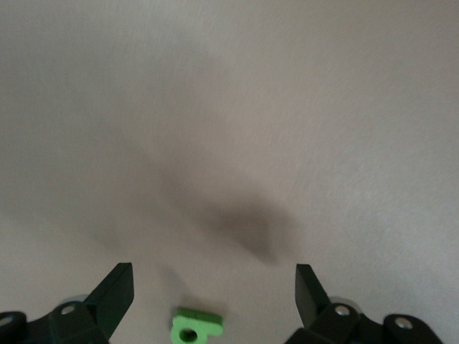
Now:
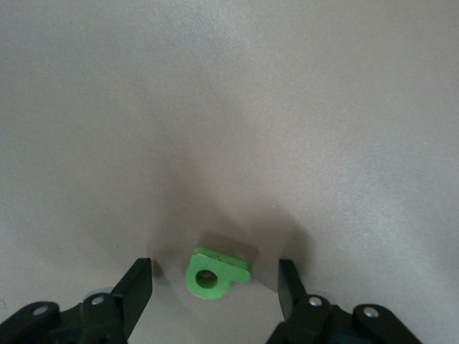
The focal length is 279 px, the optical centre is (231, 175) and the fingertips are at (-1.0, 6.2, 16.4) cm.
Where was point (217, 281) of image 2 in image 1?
[197, 336]
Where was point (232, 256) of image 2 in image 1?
[207, 314]
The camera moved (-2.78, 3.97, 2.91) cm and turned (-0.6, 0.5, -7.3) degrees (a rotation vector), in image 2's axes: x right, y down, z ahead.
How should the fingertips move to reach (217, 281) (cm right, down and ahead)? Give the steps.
In image 1: (197, 336)
Lens distortion: small
Without the rotation = (197, 336) rotated by (0.6, -0.5, 7.3) degrees = (175, 327)
Disparity in y = 327 - 281 = 46 px
Pixels from centre = 327 - 175 = 152 px
Depth = (focal length × move down - pixels from centre × move ahead) / disparity = (279 × 3.97 - 152 × 2.91) / 46 = (1107.63 - 442.32) / 46 = 665.31 / 46 = 14.5 cm
Right of the camera = (x - centre x) × depth / focal length = (217 - 231) × 14.5 / 279 = -0.7 cm
Down from the camera = (y - centre y) × depth / focal length = (281 - 175) × 14.5 / 279 = 5.5 cm
From the fingertips = (right, down, depth) - fingertips = (-0.7, 5.5, 14.5) - (-1.0, 6.2, 16.4) = (0.3, -0.7, -1.9) cm
Is that point where the fingertips would close? yes
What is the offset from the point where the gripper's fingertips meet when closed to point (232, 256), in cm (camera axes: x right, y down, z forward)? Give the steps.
In image 1: (207, 314)
Lens distortion: small
Without the rotation = (207, 314) rotated by (0.6, -0.5, 7.3) degrees = (187, 306)
Disparity in y = 306 - 256 = 50 px
Pixels from centre = 306 - 175 = 131 px
Depth = (focal length × move down - pixels from centre × move ahead) / disparity = (279 × 3.97 - 131 × 2.91) / 50 = (1107.63 - 381.21) / 50 = 726.42 / 50 = 14.5 cm
Right of the camera = (x - centre x) × depth / focal length = (232 - 231) × 14.5 / 279 = 0.1 cm
Down from the camera = (y - centre y) × depth / focal length = (256 - 175) × 14.5 / 279 = 4.2 cm
From the fingertips = (right, down, depth) - fingertips = (0.1, 4.2, 14.5) - (-1.0, 6.2, 16.4) = (1.1, -2.0, -1.9) cm
Is that point where the fingertips would close? no
